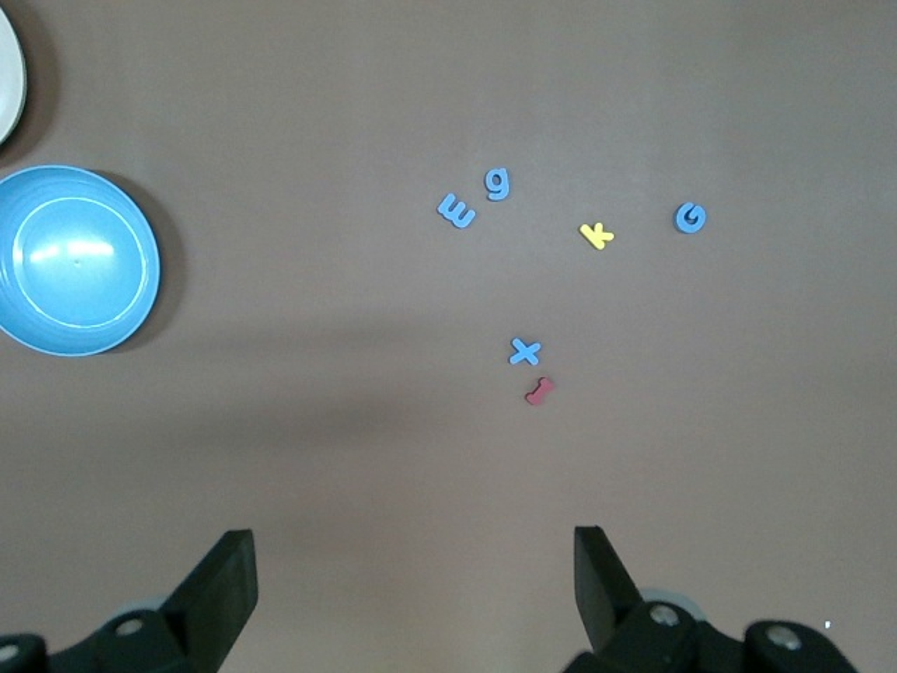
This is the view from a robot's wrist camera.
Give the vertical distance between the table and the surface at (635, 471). 0.0 cm.
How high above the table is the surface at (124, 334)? 2.5 cm.
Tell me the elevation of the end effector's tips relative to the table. 44.2 cm.
